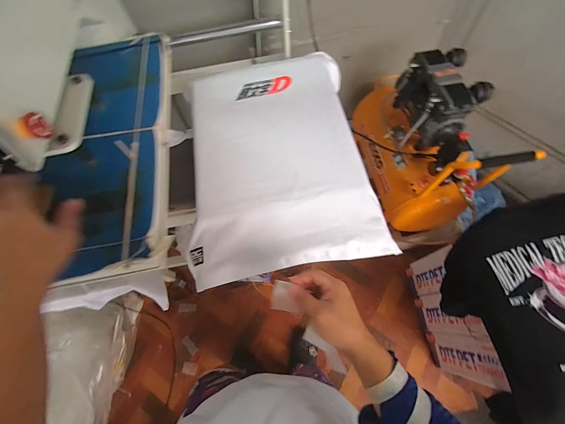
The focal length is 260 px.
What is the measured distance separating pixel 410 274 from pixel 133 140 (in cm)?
134.8

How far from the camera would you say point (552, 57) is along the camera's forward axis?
98.2 centimetres

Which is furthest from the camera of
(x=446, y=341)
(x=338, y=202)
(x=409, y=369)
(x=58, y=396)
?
(x=409, y=369)

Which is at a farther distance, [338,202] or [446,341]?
[446,341]

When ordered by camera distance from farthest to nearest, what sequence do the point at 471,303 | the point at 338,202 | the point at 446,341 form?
the point at 446,341 → the point at 471,303 → the point at 338,202

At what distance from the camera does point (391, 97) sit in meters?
1.067

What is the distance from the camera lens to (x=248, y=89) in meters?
0.735

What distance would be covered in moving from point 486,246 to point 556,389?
14.04 inches

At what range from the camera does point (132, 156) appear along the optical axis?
49.1 cm

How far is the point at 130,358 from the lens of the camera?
4.288 ft

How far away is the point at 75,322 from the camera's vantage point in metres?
0.974

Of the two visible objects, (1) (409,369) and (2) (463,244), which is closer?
(2) (463,244)

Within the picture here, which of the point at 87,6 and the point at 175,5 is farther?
the point at 175,5

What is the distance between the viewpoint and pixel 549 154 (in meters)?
1.167

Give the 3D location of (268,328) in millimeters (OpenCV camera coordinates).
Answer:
(-73, 596, 1306)

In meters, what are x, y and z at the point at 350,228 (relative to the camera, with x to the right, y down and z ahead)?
(0.144, 0.035, 0.542)

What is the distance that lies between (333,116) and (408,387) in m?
0.564

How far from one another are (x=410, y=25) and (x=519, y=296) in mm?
1159

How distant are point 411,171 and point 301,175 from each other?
0.627 m

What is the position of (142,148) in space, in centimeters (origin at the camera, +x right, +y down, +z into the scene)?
(-27.7, -12.6, 50.6)

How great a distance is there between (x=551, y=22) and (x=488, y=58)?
0.696ft

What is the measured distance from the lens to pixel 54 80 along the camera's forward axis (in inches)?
17.49

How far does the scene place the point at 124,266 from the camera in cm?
40.8
